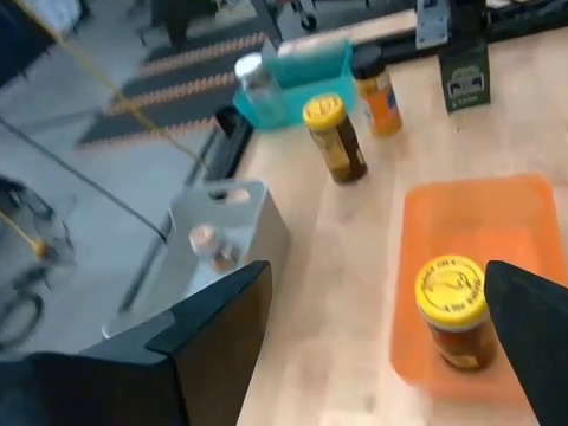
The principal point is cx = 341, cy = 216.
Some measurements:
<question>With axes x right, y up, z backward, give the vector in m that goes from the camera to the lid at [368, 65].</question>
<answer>(0.033, 0.183, -0.462)</answer>
